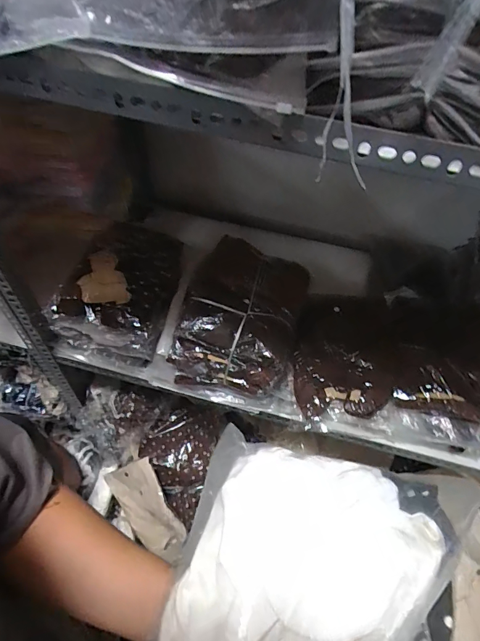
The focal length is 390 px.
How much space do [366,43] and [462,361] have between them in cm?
73.1

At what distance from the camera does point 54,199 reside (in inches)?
43.14

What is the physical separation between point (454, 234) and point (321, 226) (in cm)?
43.8

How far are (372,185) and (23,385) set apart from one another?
1302 millimetres

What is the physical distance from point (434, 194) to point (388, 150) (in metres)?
1.013

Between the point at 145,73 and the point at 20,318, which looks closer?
the point at 145,73

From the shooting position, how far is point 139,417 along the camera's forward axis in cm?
102.7

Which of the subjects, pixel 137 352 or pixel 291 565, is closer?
pixel 291 565

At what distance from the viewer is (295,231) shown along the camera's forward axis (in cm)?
144.9

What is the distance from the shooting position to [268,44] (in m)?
0.309

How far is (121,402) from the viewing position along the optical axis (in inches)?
40.30

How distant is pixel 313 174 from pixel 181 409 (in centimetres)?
85.0

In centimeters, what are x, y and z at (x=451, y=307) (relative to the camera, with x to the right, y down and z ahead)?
(49.4, -3.1, 90.6)

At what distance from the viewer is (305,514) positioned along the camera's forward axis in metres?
0.291

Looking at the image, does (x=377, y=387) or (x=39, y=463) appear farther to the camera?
(x=377, y=387)

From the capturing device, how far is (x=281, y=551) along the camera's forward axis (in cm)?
27.5

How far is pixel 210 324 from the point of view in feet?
2.524

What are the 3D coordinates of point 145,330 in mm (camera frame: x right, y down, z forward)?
(-205, 21, 840)

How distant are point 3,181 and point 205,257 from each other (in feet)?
2.052

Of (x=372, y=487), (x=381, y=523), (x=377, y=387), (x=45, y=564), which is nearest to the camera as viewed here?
(x=381, y=523)

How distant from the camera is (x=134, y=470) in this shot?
1.128 m

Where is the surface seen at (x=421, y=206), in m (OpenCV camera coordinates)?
(0.593, -0.373, 1.270)

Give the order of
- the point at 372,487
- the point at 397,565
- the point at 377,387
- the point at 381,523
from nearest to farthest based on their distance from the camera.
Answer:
the point at 397,565 < the point at 381,523 < the point at 372,487 < the point at 377,387
